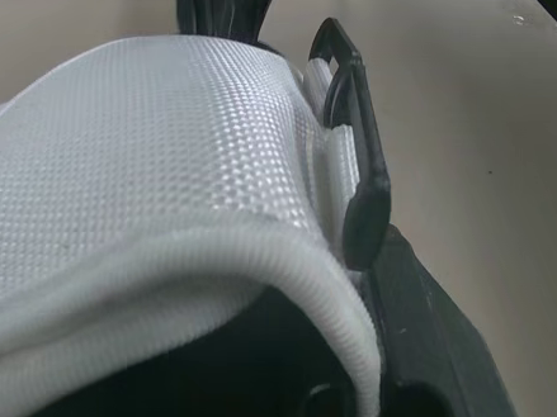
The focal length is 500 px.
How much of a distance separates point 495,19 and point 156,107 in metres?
0.227

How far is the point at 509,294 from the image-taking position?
0.129 m

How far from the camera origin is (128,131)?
6.8 centimetres

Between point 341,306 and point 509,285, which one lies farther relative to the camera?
point 509,285

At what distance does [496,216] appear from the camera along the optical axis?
148 mm

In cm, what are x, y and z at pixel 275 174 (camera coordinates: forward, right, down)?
(5.9, 0.0, -0.4)

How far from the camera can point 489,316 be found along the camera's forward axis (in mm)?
124

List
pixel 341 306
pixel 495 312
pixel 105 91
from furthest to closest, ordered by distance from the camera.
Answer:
pixel 495 312 > pixel 105 91 > pixel 341 306

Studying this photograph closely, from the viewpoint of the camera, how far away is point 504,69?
210 mm

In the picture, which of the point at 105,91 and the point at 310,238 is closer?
the point at 310,238

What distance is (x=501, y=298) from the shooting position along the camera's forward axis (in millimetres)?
128

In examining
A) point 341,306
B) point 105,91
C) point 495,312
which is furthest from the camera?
point 495,312

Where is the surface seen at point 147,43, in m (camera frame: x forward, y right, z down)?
(0.094, -0.024, -0.031)

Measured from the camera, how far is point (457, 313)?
0.208 ft

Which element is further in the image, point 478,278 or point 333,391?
point 478,278

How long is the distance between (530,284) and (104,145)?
114 mm

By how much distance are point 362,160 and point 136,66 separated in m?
0.045

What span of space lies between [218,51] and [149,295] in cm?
4.8

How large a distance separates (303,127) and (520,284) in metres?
0.090

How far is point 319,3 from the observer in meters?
0.246

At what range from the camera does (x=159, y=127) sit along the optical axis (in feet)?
0.217

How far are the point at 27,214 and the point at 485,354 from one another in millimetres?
59

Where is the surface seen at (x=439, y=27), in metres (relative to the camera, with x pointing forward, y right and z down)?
(0.235, 0.077, -0.086)
